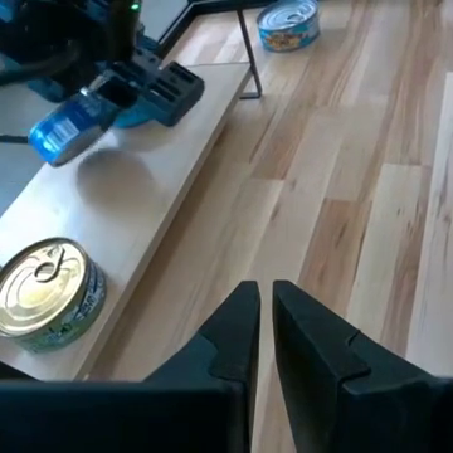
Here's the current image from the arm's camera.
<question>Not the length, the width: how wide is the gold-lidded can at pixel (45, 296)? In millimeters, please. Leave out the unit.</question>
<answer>81</answer>
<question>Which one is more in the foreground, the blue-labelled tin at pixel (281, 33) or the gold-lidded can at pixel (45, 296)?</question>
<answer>gold-lidded can</answer>
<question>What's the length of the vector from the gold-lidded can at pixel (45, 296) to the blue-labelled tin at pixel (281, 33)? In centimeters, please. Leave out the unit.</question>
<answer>44.1</answer>
